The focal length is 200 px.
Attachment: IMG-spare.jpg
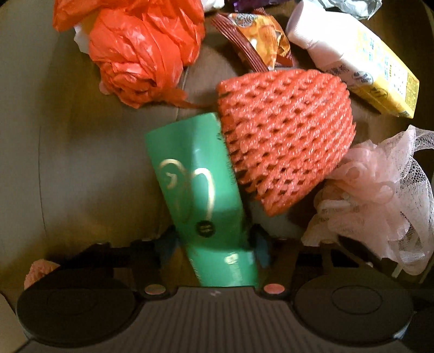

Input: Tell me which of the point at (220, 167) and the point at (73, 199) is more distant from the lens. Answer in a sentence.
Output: Between the point at (220, 167) and the point at (73, 199), the one lying at greater depth is the point at (73, 199).
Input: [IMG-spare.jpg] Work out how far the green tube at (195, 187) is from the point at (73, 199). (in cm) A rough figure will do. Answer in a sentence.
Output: The distance separating the green tube at (195, 187) and the point at (73, 199) is roughly 12 centimeters.
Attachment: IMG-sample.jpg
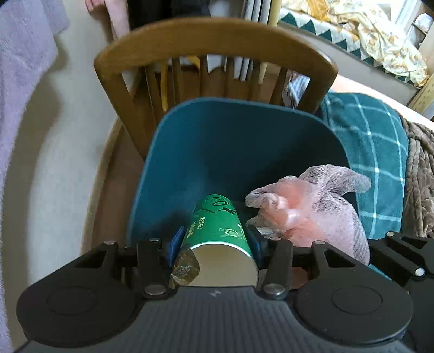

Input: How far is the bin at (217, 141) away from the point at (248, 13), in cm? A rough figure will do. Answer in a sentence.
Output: Between the bin at (217, 141) and the point at (248, 13), the distance is 102 centimeters.
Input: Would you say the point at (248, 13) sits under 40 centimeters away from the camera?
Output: No
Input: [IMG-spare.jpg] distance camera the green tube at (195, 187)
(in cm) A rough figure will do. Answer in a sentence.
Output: Judging by eye, the green tube at (195, 187) is 11 centimeters from the camera.
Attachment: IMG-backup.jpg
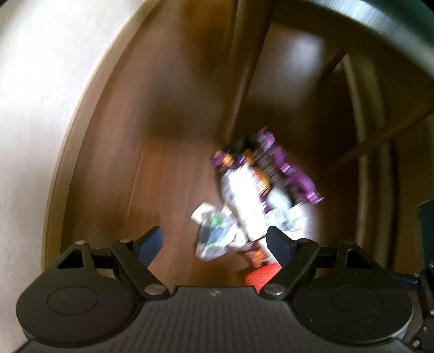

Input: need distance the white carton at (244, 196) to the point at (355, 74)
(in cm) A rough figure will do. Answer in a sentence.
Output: The point at (355, 74) lies at a distance from the white carton at (244, 196) of about 66 centimeters.
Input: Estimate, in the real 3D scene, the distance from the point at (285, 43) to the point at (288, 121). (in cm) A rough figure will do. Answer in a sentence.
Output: Going straight from the point at (285, 43) to the point at (288, 121) covers 33 centimeters.
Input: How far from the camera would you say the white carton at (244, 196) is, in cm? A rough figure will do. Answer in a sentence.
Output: Judging by eye, the white carton at (244, 196) is 43 centimeters from the camera.
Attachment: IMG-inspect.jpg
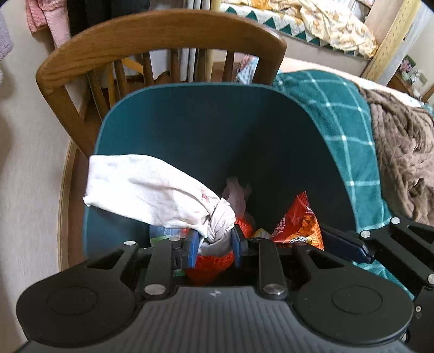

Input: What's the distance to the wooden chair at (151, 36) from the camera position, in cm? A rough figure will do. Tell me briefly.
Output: The wooden chair at (151, 36) sits 27 centimeters from the camera.
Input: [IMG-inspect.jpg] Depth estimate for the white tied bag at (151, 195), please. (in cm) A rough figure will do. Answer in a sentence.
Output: From the lens, the white tied bag at (151, 195) is about 14 centimeters away.
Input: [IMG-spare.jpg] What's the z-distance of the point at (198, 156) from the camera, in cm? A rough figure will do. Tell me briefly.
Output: The depth at the point at (198, 156) is 10 centimeters.
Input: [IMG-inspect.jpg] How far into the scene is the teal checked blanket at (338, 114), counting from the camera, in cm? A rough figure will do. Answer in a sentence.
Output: Seen from the camera, the teal checked blanket at (338, 114) lies at a depth of 41 centimeters.
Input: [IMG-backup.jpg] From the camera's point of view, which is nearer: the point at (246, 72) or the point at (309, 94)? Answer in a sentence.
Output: Between the point at (309, 94) and the point at (246, 72), the nearer to the camera turns out to be the point at (246, 72).
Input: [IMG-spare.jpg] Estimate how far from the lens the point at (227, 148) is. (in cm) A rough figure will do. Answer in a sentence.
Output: From the lens, the point at (227, 148) is about 11 centimeters away.
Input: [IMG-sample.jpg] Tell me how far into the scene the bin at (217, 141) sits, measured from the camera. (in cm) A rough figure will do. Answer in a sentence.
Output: The bin at (217, 141) appears at a camera distance of 30 centimeters.
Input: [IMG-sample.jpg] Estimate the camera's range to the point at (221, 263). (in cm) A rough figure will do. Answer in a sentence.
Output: The point at (221, 263) lies at roughly 9 centimeters from the camera.
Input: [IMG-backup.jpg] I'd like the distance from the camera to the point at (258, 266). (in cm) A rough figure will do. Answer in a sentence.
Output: The distance between the lens and the point at (258, 266) is 44 centimeters.
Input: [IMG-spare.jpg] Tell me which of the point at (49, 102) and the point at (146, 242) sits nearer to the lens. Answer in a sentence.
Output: Looking at the point at (49, 102) and the point at (146, 242), the camera sits closer to the point at (146, 242).
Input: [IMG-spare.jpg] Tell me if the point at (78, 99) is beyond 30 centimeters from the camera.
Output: No
